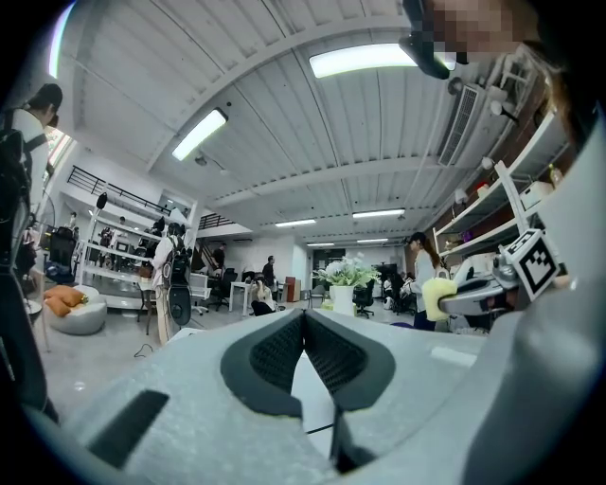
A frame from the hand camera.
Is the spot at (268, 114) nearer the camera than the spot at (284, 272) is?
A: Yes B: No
A: Yes
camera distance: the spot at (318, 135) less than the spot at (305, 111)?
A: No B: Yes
A: No
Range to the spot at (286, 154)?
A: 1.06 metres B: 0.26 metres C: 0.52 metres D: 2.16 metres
D: 2.16 metres
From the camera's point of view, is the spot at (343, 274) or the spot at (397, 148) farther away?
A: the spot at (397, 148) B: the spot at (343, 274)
A: the spot at (397, 148)
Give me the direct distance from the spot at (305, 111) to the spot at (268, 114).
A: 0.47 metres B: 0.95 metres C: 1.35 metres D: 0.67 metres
A: 0.47 metres
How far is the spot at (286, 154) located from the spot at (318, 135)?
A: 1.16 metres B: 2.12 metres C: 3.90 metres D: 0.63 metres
D: 0.63 metres
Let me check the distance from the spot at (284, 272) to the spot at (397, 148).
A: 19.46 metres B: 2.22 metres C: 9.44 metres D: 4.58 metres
D: 4.58 metres
